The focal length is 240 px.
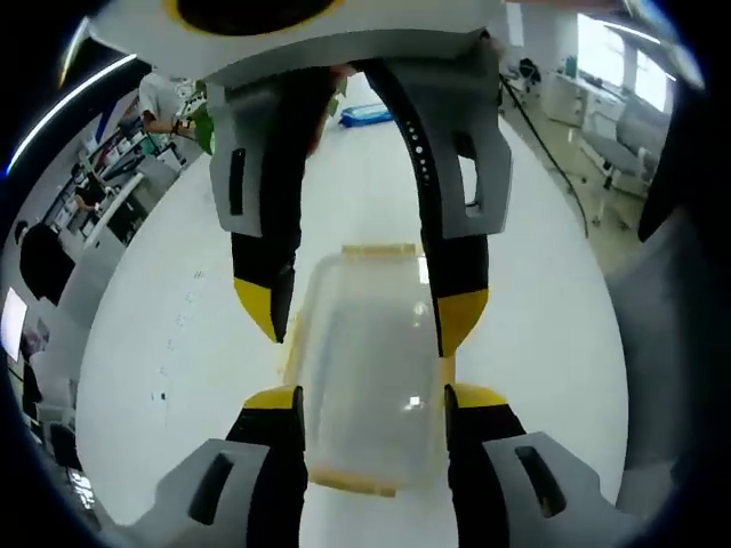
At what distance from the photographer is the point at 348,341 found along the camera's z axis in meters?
0.23

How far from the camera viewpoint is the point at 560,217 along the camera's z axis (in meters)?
0.27

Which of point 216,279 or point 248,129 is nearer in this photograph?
point 248,129

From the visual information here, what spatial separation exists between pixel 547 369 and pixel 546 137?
2.99m

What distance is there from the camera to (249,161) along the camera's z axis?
0.226 ft

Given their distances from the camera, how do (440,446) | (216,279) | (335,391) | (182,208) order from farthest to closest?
(182,208) → (216,279) → (335,391) → (440,446)

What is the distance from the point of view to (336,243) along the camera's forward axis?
0.31 m

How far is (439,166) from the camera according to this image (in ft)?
0.22

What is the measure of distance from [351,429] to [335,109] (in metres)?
0.67

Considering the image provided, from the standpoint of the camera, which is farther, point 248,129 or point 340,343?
point 340,343

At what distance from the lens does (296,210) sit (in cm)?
9.2

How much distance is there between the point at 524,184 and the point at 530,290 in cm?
20.6

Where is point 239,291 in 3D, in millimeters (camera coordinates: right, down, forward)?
(-61, 8, 99)

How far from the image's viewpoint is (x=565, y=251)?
24.1 cm

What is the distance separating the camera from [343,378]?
0.692ft

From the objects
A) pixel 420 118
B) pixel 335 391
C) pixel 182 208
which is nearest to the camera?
pixel 420 118

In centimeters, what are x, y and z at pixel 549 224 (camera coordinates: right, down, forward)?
(25.0, -7.0, 27.0)

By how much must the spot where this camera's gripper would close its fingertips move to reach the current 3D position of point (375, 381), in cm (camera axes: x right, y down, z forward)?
(0.5, 4.8, 8.1)

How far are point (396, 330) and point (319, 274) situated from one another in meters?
0.12

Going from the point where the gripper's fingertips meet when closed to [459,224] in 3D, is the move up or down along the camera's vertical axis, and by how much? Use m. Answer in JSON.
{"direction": "up", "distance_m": 0.067}

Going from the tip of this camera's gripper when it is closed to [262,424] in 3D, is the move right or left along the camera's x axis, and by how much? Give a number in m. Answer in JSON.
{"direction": "left", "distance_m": 0.037}

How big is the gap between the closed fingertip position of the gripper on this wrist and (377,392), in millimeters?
94

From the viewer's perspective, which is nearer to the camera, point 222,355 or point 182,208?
point 222,355

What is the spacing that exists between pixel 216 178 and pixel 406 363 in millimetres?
203

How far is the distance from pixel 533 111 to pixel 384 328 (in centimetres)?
398.8

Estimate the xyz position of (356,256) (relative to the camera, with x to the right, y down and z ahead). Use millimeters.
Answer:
(-19, -21, 288)

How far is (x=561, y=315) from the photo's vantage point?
0.660 feet
